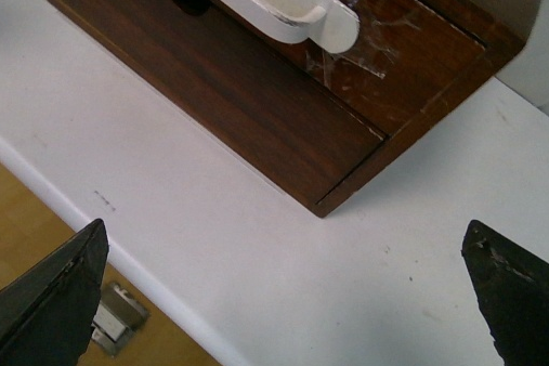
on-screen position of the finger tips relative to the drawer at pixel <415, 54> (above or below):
below
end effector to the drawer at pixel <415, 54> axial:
14.0 centimetres
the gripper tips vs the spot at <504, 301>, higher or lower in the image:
higher
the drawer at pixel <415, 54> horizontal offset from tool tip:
right: 8.2 centimetres
